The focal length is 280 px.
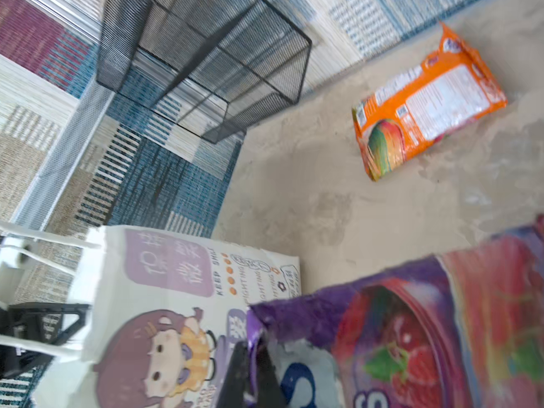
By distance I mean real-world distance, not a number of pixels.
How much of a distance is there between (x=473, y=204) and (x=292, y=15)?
1.335 ft

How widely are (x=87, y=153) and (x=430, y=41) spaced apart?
0.708 m

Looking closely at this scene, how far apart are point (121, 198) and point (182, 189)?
0.527 ft

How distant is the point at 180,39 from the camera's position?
60.6cm

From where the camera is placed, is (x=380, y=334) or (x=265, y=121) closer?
(x=380, y=334)

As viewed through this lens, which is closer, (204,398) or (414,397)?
(414,397)

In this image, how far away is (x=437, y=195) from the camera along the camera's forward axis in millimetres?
313

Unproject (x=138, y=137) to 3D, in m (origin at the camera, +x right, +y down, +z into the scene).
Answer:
(-0.354, -0.165, 0.706)

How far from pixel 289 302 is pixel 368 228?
0.967 feet

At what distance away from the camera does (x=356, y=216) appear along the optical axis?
384 mm

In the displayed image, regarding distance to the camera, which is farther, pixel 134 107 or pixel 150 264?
pixel 134 107

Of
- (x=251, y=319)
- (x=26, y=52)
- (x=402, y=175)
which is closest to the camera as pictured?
(x=251, y=319)

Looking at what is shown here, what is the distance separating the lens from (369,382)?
0.093 metres

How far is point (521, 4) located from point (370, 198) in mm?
248

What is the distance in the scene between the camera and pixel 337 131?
1.594 feet

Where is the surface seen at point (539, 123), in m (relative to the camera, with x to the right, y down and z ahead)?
(0.235, -0.068, 0.268)

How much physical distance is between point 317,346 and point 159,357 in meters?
0.159

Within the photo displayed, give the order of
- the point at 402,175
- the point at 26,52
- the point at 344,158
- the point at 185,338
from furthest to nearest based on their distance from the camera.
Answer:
the point at 26,52, the point at 344,158, the point at 402,175, the point at 185,338

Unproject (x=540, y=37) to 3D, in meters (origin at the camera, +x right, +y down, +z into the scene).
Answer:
(0.262, -0.154, 0.296)

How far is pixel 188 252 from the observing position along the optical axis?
27.0 centimetres

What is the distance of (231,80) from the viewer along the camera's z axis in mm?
651

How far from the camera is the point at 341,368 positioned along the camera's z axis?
0.300 feet

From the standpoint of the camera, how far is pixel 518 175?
26.4 cm
